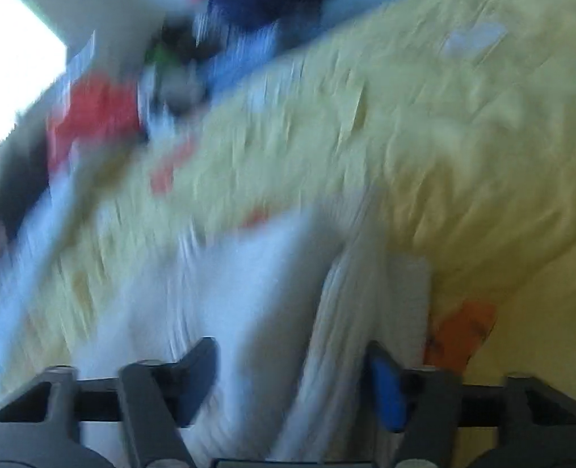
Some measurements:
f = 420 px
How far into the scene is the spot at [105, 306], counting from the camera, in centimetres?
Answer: Approx. 45.5 cm.
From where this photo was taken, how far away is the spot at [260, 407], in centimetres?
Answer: Approx. 11.9 cm.
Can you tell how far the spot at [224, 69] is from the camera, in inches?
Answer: Approx. 31.9 in.
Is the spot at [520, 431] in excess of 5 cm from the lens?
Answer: Yes.
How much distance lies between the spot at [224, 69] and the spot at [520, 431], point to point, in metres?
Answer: Approx. 0.853 m.
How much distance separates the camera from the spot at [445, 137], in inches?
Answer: Approx. 10.3 in.
